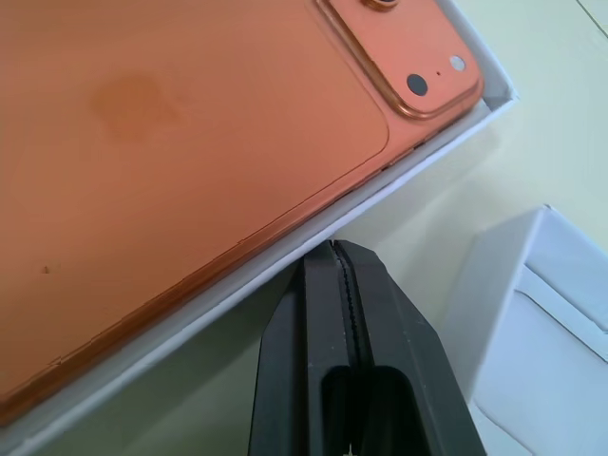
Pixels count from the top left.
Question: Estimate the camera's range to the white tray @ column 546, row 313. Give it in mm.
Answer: 121mm.

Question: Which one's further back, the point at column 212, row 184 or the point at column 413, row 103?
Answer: The point at column 413, row 103.

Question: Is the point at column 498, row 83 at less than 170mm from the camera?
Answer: Yes.

